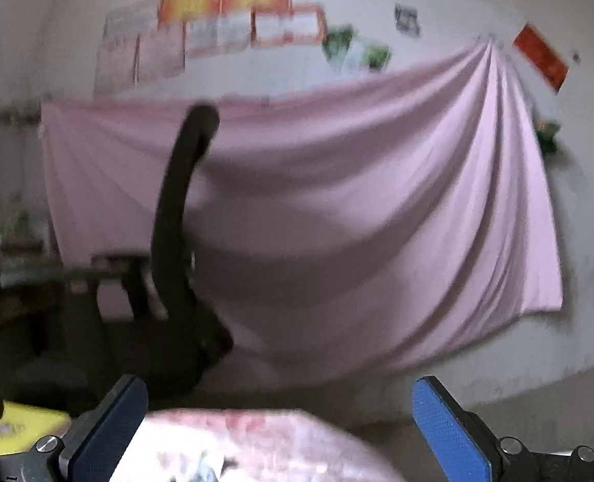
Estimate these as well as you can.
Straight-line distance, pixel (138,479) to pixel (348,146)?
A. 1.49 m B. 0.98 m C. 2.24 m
B. 0.98 m

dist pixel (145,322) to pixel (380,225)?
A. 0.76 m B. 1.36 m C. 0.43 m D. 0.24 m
A. 0.76 m

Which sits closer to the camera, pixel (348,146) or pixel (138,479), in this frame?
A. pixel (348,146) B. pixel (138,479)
B. pixel (138,479)

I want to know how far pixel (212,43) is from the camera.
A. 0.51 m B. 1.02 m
B. 1.02 m

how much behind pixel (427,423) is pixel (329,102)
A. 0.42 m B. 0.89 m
B. 0.89 m

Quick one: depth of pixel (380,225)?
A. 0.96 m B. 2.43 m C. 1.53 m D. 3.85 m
A. 0.96 m

